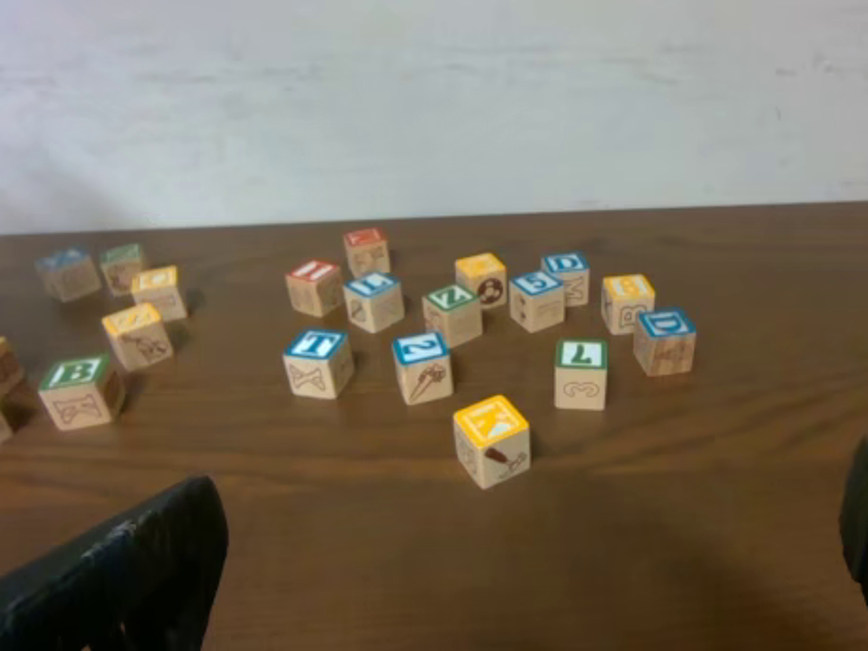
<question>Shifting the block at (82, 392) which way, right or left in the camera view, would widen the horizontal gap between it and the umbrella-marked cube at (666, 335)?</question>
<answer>Left.</answer>
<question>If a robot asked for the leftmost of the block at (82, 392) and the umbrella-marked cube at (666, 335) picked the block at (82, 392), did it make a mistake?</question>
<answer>No.</answer>
